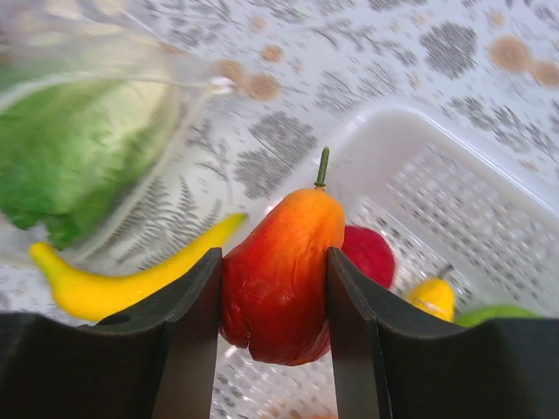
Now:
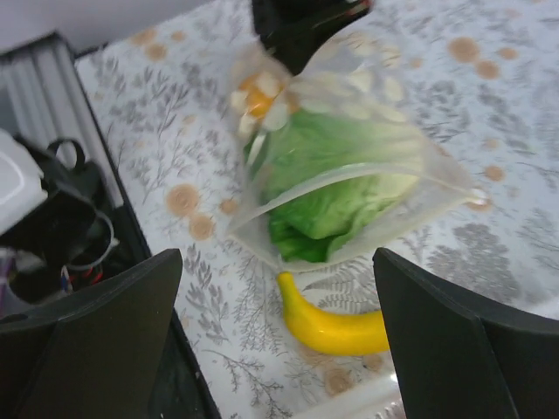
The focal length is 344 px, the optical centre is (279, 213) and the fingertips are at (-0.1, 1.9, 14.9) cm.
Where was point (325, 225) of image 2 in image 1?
[66, 193]
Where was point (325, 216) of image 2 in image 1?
[60, 183]
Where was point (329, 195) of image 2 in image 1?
[51, 158]
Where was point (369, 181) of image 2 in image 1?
[95, 119]
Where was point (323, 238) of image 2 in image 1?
[76, 207]
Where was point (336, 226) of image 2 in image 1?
[84, 187]
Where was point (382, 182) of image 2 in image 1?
[114, 114]
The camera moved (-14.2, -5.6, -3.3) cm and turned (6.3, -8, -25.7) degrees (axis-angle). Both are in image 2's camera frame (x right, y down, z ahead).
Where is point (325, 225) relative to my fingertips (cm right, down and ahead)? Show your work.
Match in image 1: (66, 193)
Lens distortion: small
Without the rotation = (66, 193) rotated by (-6.3, 8, 25.7) degrees = (147, 157)
Disparity in x = 147 − 325 = -178 px
Pixels from centre = 147 − 279 = -132 px
Depth = (focal length × move right − pixels from centre × move ahead) / disparity = (344 × (-14.2) − (-132) × (-3.3)) / (-178) = (-4884.8 − 435.6) / (-178) = -5320.4 / (-178) = 29.9 cm
Right of the camera = (x − centre x) × depth / focal length = (325 − 279) × 29.9 / 344 = 4.0 cm
Down from the camera = (y − centre y) × depth / focal length = (225 − 213) × 29.9 / 344 = 1.0 cm
Offset = (right, down, depth) − fingertips = (4.0, 1.0, 29.9) − (-0.1, 1.9, 14.9) = (4.1, -0.9, 15.0) cm
If I closed now, would that point be between the fingertips? no
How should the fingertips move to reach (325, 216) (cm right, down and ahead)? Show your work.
Match in image 1: (60, 183)
Lens distortion: small
Without the rotation = (60, 183) rotated by (-6.3, 8, 25.7) degrees = (147, 146)
Disparity in x = 147 − 325 = -178 px
Pixels from centre = 147 − 279 = -132 px
Depth = (focal length × move right − pixels from centre × move ahead) / disparity = (344 × (-14.2) − (-132) × (-3.3)) / (-178) = (-4884.8 − 435.6) / (-178) = -5320.4 / (-178) = 29.9 cm
Right of the camera = (x − centre x) × depth / focal length = (325 − 279) × 29.9 / 344 = 4.0 cm
Down from the camera = (y − centre y) × depth / focal length = (216 − 213) × 29.9 / 344 = 0.3 cm
Offset = (right, down, depth) − fingertips = (4.0, 0.3, 29.9) − (-0.1, 1.9, 14.9) = (4.1, -1.6, 15.0) cm
If I closed now, would that point be between the fingertips? no
